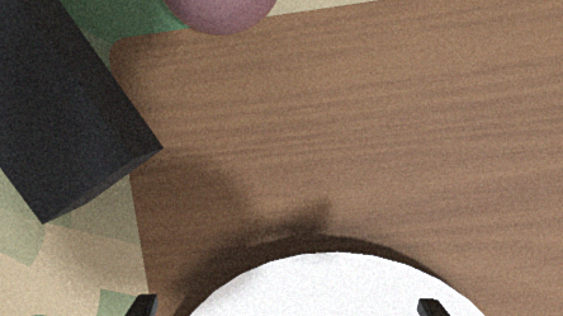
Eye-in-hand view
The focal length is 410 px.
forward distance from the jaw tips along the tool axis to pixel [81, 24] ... 5.3 in.
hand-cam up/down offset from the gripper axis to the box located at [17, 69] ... Up 2.5 in.
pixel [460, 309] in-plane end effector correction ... Right 3.7 in and down 2.2 in.
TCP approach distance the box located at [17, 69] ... 3.3 in.
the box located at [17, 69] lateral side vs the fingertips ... Left.
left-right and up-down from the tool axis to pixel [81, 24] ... Left 4.4 in and up 3.0 in.
